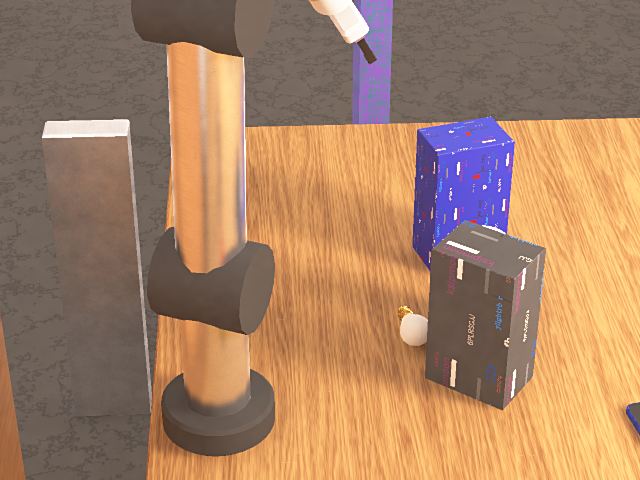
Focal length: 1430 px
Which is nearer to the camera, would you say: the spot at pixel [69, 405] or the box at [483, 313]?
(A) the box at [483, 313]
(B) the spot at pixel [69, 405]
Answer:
A
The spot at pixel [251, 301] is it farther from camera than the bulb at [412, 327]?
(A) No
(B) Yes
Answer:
A
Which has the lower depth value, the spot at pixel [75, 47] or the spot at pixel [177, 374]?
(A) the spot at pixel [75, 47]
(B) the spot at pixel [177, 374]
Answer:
B
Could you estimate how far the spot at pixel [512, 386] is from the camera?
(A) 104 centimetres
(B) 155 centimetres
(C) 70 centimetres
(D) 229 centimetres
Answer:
B
